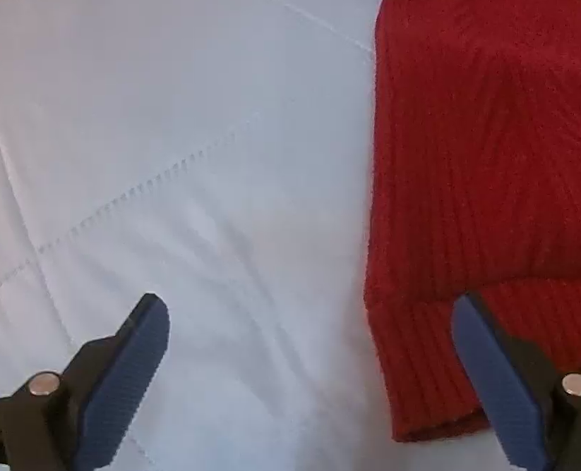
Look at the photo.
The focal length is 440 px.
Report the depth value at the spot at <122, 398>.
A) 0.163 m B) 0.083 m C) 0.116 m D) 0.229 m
B
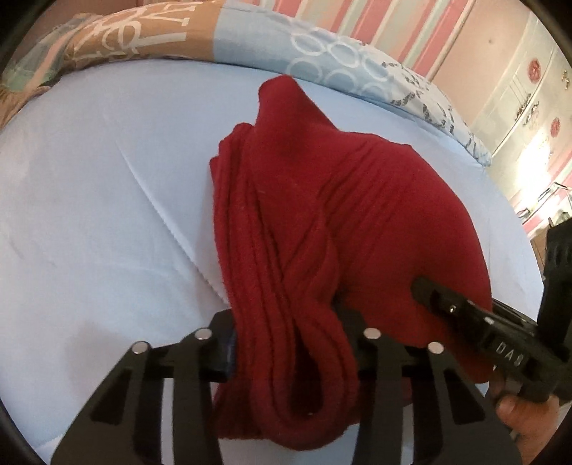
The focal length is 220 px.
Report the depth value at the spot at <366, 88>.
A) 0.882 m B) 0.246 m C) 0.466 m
C
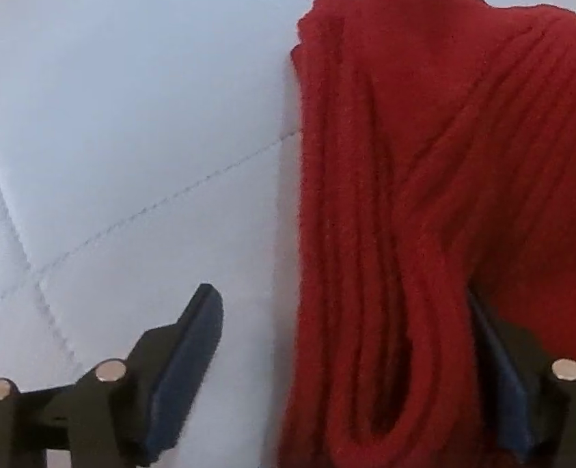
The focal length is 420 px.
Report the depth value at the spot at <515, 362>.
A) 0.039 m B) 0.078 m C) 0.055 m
B
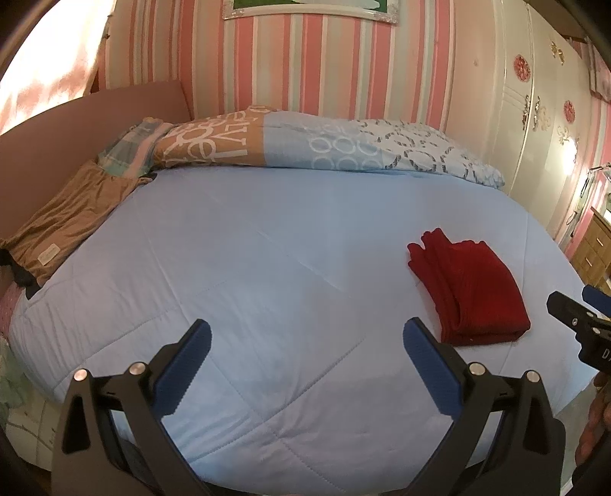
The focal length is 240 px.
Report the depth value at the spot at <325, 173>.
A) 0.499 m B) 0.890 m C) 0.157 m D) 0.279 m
B
